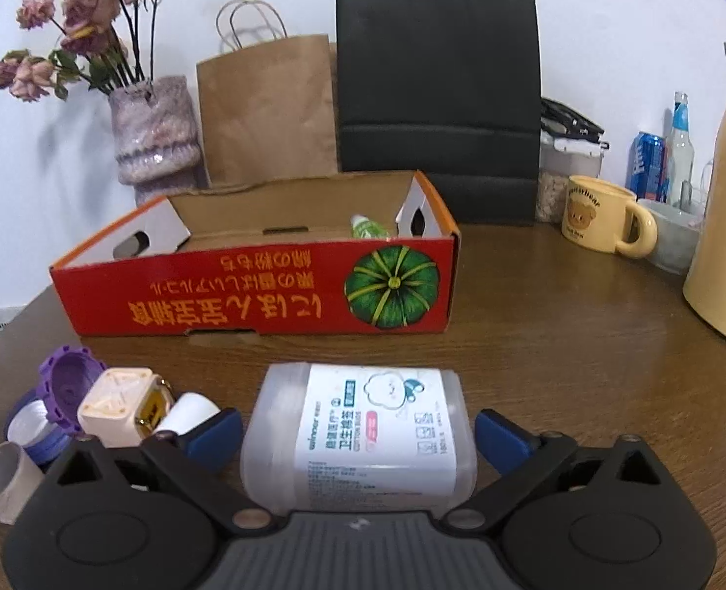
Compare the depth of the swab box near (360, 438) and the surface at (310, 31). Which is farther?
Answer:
The surface at (310, 31).
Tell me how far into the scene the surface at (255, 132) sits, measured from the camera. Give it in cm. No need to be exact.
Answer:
46 cm.
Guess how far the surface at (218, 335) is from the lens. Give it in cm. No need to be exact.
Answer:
26 cm.
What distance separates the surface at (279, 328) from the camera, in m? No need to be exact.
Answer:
0.25 m.
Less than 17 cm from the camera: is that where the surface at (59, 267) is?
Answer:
No.
